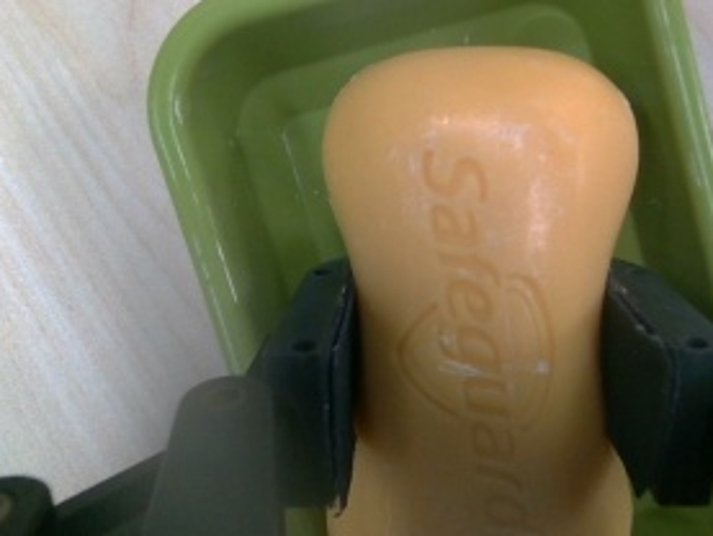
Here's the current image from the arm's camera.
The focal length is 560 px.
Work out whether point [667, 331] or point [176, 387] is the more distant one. Point [176, 387] sits farther back.
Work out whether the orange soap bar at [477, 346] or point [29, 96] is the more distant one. Point [29, 96] sits farther back.
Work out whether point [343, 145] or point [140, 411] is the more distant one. Point [140, 411] sits farther back.
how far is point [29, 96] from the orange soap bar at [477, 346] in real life Straight line: 4.6 inches.
